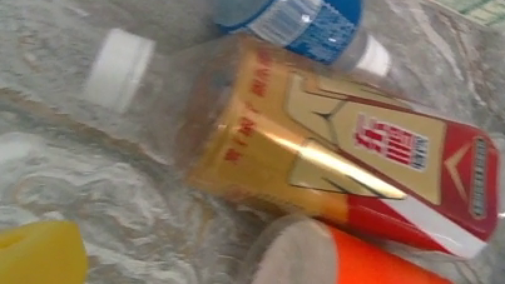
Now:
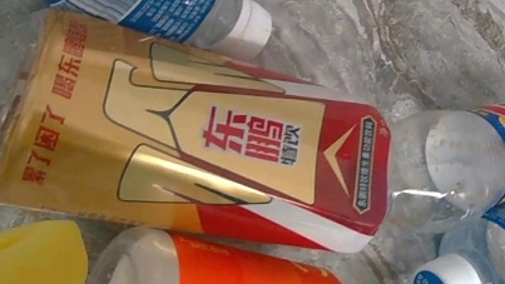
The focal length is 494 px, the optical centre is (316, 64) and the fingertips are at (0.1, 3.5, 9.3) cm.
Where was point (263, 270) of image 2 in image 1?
[398, 261]
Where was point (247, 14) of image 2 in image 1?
[371, 49]
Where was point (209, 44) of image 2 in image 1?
[343, 71]
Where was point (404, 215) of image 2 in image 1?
out of view
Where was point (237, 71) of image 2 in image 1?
[375, 90]
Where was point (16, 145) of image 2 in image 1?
[225, 131]
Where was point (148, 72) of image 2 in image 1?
[314, 83]
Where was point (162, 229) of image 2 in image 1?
[313, 216]
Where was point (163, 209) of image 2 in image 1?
[319, 197]
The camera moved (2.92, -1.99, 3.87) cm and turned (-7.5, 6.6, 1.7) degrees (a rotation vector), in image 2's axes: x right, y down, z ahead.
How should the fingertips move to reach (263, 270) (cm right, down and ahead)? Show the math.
Same point in image 1: (398, 261)
Lens distortion: small
Corrected for the turn = (398, 261) rotated by (7.5, -6.6, -1.7) degrees = (343, 186)
Parallax in y = 186 - 270 = -84 px
Pixels from centre = 186 - 64 = 122 px
Depth = (focal length · move down - pixels from centre · move ahead) / parallax = (494 · (-1.99) - 122 · 3.87) / (-84) = (-983.06 - 472.14) / (-84) = -1455.2 / (-84) = 17.3 cm
Right of the camera = (x - centre x) · depth / focal length = (263 - 316) · 17.3 / 494 = -1.9 cm
Down from the camera = (y - centre y) · depth / focal length = (270 - 64) · 17.3 / 494 = 7.2 cm
Offset = (right, down, depth) - fingertips = (-1.9, 7.2, 17.3) - (0.1, 3.5, 9.3) = (-2.0, 3.7, 8.0) cm
If I closed now, would that point be between the fingertips? no
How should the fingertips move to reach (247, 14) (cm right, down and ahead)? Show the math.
Same point in image 1: (371, 49)
Lens distortion: small
Corrected for the turn = (371, 49) rotated by (7.5, -6.6, -1.7) degrees = (313, -17)
Parallax in x = 313 - 247 = 66 px
Pixels from centre = 313 - 316 = -3 px
Depth = (focal length · move right - pixels from centre · move ahead) / parallax = (494 · 2.92 - (-3) · 3.87) / 66 = (1442.48 - (-11.61)) / 66 = 1454.09 / 66 = 22.0 cm
Right of the camera = (x - centre x) · depth / focal length = (247 - 316) · 22.0 / 494 = -3.1 cm
Down from the camera = (y - centre y) · depth / focal length = (14 - 64) · 22.0 / 494 = -2.2 cm
Offset = (right, down, depth) - fingertips = (-3.1, -2.2, 22.0) - (0.1, 3.5, 9.3) = (-3.2, -5.7, 12.7) cm
If I closed now, would that point be between the fingertips? no
